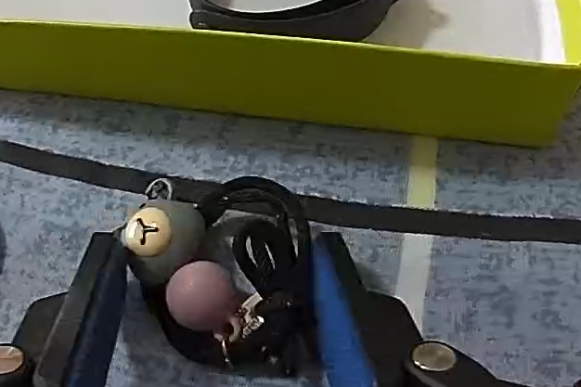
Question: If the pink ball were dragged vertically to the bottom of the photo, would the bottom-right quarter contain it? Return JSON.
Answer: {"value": "no"}

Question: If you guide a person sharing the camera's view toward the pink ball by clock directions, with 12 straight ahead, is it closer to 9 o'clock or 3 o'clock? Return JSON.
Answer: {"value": "9 o'clock"}

